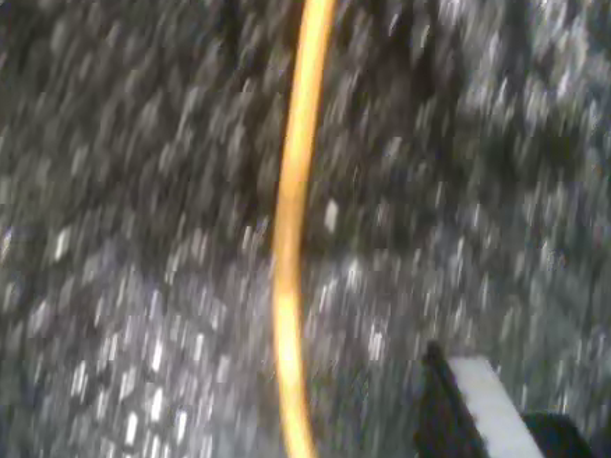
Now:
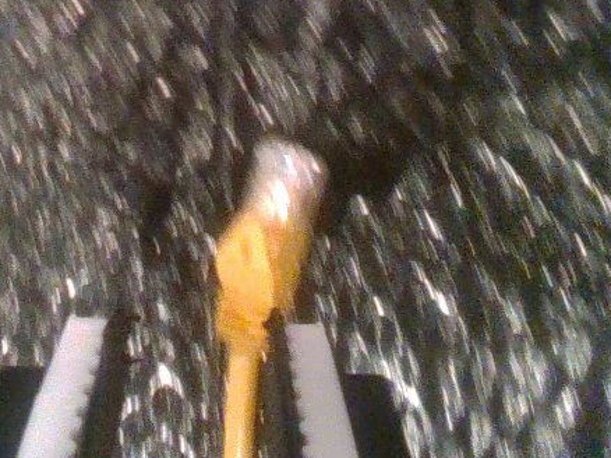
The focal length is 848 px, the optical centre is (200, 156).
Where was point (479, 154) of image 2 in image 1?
out of view
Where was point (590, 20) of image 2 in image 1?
out of view
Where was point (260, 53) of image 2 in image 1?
out of view
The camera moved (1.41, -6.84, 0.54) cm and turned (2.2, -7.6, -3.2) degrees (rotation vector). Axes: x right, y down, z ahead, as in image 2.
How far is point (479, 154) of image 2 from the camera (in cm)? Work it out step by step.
Same point in image 1: out of view, so can't triangulate
Depth by eye ≈ 16.4 cm
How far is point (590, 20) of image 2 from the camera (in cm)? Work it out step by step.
Same point in image 1: out of view, so can't triangulate
Depth by eye ≈ 15.6 cm
